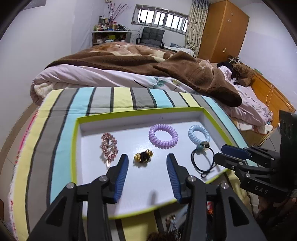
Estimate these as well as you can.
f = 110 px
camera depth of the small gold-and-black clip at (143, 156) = 159 millimetres
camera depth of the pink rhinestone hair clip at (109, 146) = 172 millimetres
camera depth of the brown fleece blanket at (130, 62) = 575 millimetres
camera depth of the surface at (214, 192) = 64 millimetres
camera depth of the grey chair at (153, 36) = 1775 millimetres
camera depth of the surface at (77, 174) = 117 millimetres
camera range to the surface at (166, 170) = 165 millimetres
